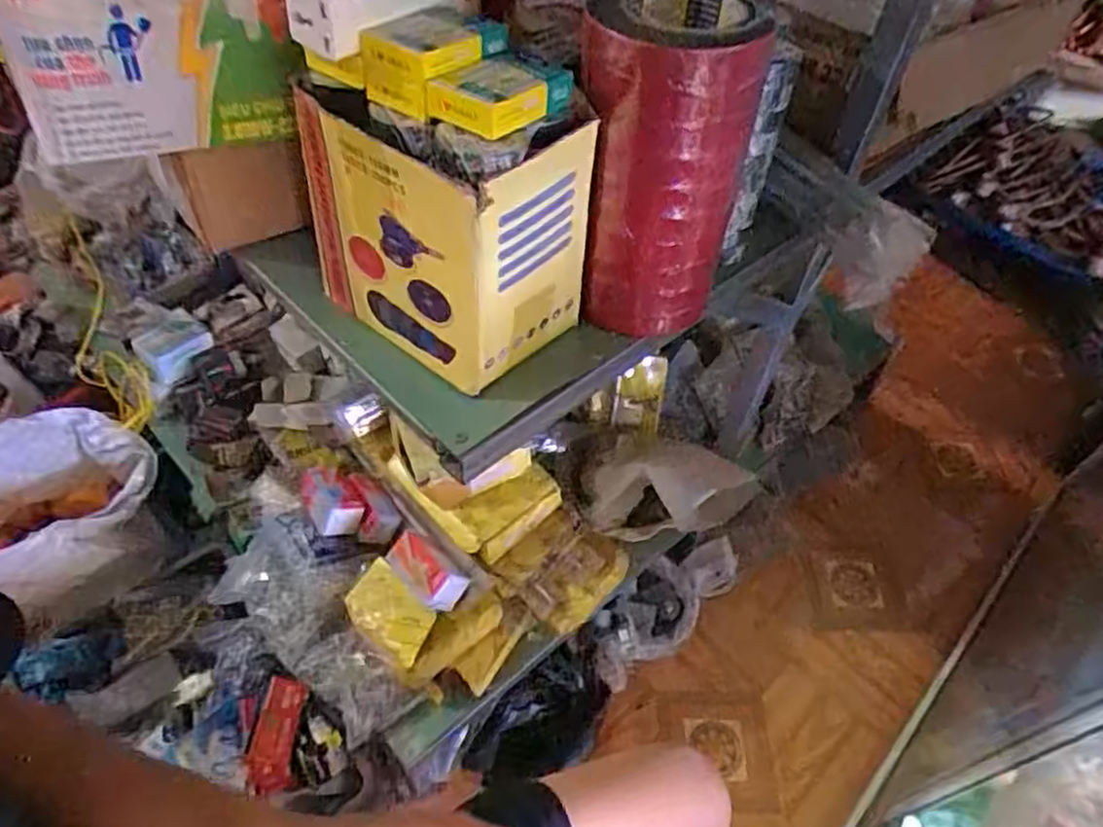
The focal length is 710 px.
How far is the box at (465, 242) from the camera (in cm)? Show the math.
Edges: (295, 87), (577, 322)
Real span ≈ 26.3 cm
Span in the image = sqrt((577 - 295)^2 + (322 - 87)^2) = 367 px
Distance = focal length * real span / span in the image = 710 * 26.3 / 367 = 50.9 cm
